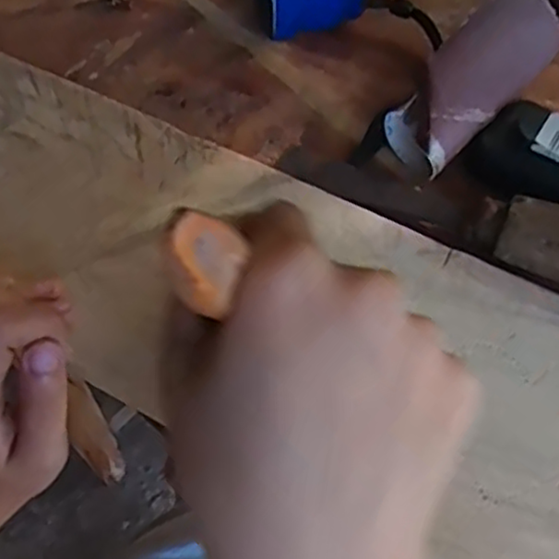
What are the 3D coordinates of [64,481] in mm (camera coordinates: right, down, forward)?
(-340, 319, 1082)

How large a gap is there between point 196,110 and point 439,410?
242mm

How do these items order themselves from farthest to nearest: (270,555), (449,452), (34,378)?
1. (34,378)
2. (449,452)
3. (270,555)

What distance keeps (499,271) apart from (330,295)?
0.542 feet

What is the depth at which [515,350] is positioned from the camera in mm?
291

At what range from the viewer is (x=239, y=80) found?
0.379 meters

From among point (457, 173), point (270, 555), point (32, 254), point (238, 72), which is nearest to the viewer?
point (270, 555)

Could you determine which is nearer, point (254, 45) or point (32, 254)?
point (32, 254)

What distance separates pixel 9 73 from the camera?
14.07 inches

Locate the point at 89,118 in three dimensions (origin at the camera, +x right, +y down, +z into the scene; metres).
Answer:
(-0.096, -0.081, 0.343)

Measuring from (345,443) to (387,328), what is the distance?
30 millimetres

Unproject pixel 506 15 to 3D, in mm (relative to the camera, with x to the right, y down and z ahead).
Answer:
(112, -130, 343)

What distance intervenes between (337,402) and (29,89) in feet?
0.885

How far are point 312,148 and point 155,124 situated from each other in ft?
0.267

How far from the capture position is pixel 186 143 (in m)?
0.339

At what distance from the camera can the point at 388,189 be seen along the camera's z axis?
0.341 m

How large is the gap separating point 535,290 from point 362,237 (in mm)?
78

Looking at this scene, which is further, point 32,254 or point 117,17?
point 117,17

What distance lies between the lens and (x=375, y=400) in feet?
0.552

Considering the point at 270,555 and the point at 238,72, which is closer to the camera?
the point at 270,555

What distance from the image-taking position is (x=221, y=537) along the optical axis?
0.163 meters

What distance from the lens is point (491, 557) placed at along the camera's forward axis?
25.3cm

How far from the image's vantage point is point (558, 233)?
29.9 cm
